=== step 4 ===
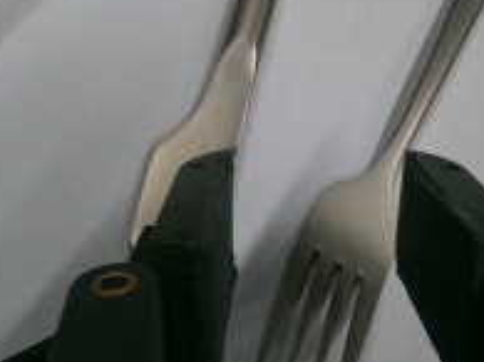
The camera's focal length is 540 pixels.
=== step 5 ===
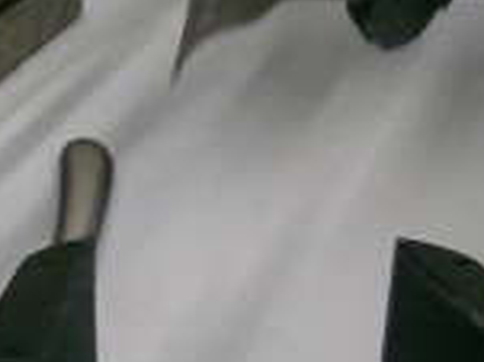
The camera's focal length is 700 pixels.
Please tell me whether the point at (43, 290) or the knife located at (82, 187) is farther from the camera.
the knife located at (82, 187)
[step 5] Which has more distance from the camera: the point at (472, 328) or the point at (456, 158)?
the point at (456, 158)
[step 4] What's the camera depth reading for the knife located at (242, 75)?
roughly 14.6 centimetres
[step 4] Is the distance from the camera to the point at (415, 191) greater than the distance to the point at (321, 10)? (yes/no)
no
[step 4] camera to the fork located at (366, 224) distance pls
roughly 13.7 centimetres
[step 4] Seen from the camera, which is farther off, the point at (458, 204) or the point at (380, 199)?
the point at (380, 199)
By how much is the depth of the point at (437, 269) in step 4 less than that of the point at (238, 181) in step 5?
17.4 centimetres
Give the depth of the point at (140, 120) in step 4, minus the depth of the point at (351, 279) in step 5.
-9.4 centimetres
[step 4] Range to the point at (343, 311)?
roughly 12.8 centimetres
